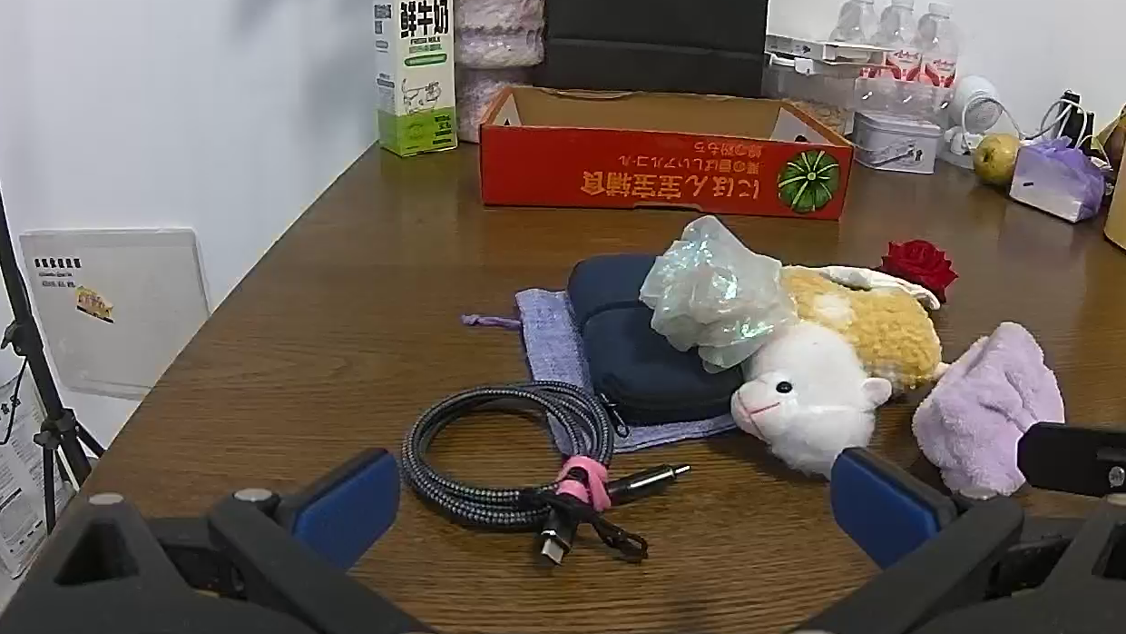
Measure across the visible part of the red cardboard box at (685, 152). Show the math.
True size ≈ 31.4 cm
Opposite edges: (481, 144), (851, 160)
Size in pixels = sqrt((851 - 481)^2 + (160 - 144)^2) = 370 px
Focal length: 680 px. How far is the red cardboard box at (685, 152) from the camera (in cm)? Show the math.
Depth = focal length * true size / size in pixels = 680 * 31.4 / 370 = 57.7 cm
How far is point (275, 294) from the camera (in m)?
0.40
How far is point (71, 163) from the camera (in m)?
0.82
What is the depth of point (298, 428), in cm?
28.3
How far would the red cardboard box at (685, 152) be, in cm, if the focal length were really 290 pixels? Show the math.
Depth = focal length * true size / size in pixels = 290 * 31.4 / 370 = 24.6 cm
